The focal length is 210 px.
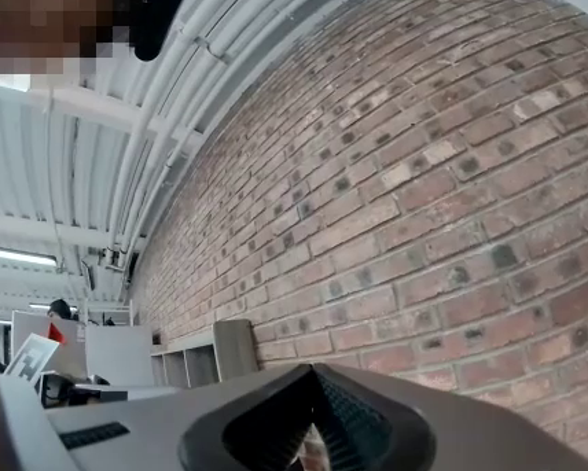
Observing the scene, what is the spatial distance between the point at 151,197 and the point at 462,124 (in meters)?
1.979

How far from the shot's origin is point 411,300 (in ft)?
1.126

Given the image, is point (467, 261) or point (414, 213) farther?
point (414, 213)

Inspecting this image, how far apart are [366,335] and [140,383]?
5.320 feet

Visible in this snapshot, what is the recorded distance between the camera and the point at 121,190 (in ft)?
5.120

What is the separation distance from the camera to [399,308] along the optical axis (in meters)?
0.355

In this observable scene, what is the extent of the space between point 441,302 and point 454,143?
32.1 cm

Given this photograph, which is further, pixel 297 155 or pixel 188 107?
pixel 188 107

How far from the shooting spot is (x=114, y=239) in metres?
2.094

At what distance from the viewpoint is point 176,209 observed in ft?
5.000

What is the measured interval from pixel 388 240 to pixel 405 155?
19.7 centimetres

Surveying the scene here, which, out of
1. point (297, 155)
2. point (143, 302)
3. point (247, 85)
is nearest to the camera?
point (297, 155)

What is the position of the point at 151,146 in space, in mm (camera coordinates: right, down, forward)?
(-1137, -740, 1479)

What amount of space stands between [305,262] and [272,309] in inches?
7.09

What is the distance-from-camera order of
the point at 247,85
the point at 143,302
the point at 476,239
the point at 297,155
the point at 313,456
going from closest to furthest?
the point at 476,239 → the point at 313,456 → the point at 297,155 → the point at 247,85 → the point at 143,302

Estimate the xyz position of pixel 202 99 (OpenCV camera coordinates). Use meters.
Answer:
(-0.589, -0.886, 1.204)

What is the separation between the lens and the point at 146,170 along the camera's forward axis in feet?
4.742

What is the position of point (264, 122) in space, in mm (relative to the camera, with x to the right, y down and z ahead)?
(-132, -494, 873)

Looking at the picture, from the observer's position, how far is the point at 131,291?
9.113ft

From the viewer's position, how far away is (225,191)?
95.9 centimetres

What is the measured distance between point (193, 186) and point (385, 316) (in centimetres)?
139.3

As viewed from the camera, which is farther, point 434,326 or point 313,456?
point 313,456

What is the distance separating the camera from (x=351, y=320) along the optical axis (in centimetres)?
41.6
